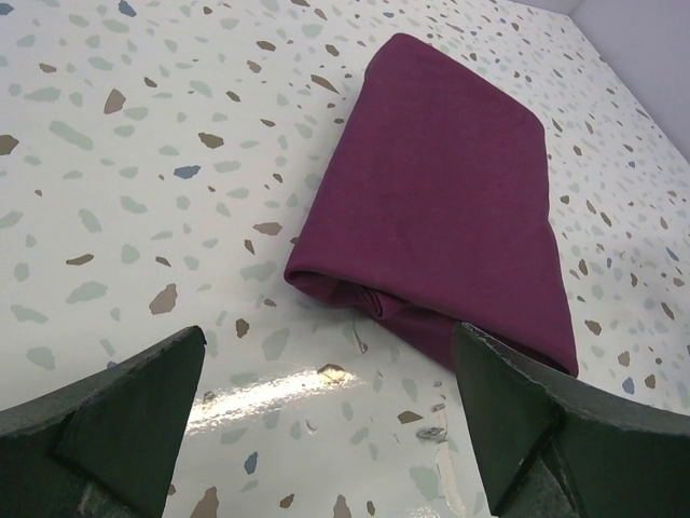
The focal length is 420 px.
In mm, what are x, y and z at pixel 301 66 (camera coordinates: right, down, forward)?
(-50, -195, 417)

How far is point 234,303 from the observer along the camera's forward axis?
0.885 feet

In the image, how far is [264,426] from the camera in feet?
0.788

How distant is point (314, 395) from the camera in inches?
10.24

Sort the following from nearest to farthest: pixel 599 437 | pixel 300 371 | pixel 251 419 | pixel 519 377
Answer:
pixel 599 437
pixel 519 377
pixel 251 419
pixel 300 371

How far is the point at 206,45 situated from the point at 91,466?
0.390 metres

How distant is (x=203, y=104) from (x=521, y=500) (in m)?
0.349

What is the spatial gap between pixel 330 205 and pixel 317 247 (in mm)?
37

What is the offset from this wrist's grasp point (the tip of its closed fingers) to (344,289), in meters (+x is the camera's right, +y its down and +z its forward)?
(0.004, -0.008, 0.105)

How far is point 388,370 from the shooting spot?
288 millimetres

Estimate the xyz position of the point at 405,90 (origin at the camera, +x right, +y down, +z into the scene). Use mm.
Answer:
(45, -145, 352)

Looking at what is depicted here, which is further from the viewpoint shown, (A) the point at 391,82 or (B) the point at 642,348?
(B) the point at 642,348

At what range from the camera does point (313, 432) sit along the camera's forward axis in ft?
0.816

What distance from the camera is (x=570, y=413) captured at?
7.4 centimetres

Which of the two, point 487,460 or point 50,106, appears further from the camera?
point 50,106

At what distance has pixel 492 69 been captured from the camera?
0.573 m

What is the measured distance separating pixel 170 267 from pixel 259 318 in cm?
6.5

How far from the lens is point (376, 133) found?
12.33 inches

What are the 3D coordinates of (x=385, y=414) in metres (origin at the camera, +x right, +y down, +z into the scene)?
(0.022, 0.098, 0.271)

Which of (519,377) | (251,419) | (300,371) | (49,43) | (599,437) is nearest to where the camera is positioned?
(599,437)

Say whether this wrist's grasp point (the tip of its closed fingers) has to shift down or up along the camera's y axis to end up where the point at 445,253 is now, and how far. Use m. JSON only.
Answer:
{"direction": "up", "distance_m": 0.031}

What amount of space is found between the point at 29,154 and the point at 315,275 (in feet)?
0.662

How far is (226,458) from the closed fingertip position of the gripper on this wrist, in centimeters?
12.6

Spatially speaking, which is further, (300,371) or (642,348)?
(642,348)

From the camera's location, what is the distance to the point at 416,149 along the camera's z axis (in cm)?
32.2

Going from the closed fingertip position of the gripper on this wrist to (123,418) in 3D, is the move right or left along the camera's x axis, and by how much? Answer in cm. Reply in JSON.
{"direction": "left", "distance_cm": 4.3}
